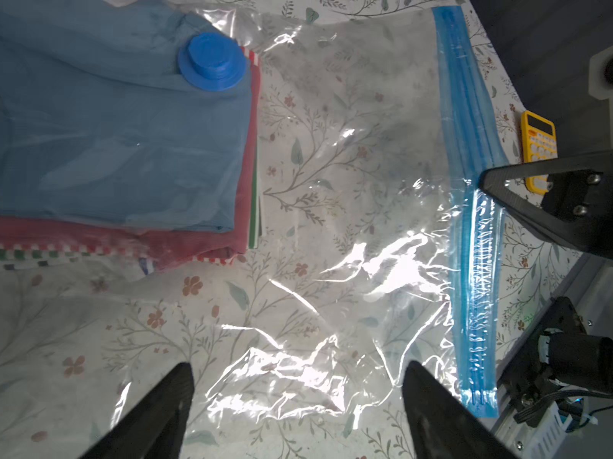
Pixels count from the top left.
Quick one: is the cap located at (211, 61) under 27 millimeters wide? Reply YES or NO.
NO

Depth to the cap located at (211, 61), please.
198 millimeters

